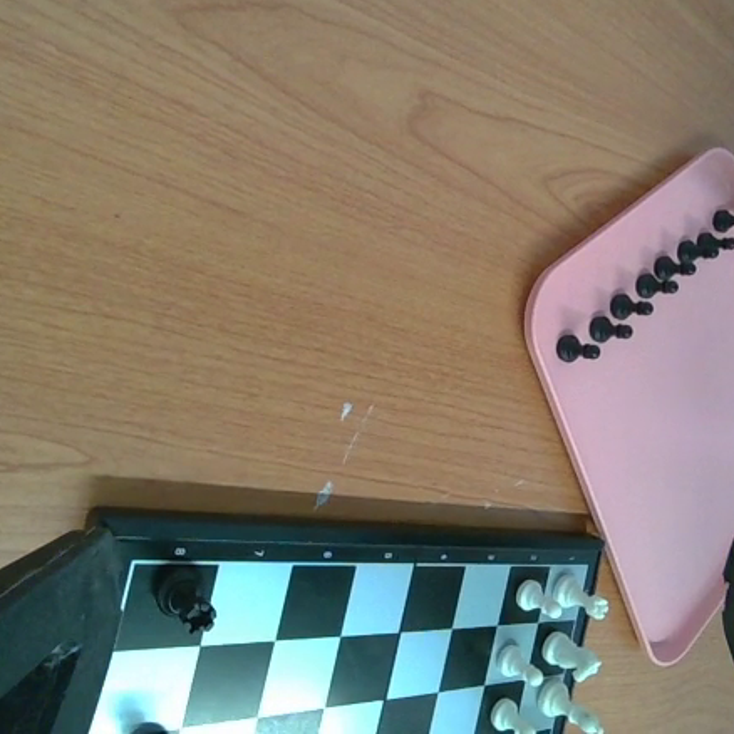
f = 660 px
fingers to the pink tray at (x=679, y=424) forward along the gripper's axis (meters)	0.309
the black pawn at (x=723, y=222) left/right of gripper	right
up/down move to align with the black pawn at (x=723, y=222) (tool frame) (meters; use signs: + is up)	-0.045
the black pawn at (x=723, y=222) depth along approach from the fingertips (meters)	0.363
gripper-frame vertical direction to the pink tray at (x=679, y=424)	down
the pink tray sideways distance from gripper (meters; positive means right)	+0.176
